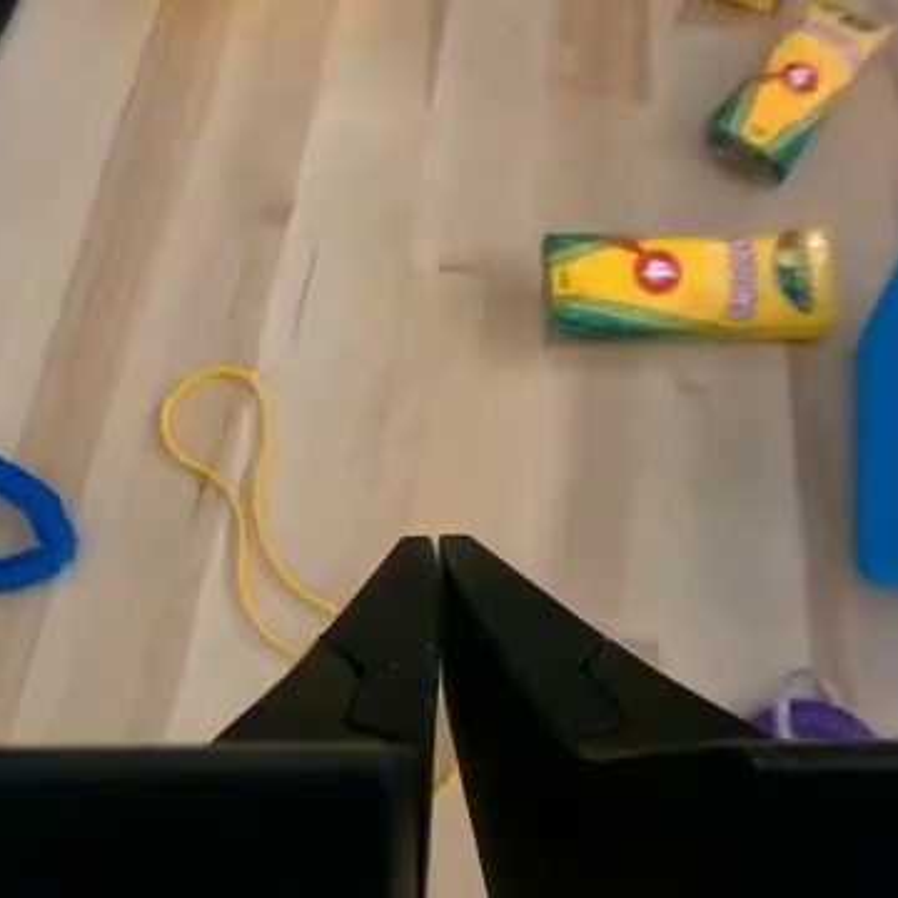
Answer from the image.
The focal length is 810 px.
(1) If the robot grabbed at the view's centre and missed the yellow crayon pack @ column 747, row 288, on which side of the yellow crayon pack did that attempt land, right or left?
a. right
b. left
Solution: b. left
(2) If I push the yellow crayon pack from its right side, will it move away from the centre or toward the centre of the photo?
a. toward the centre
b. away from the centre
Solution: a. toward the centre
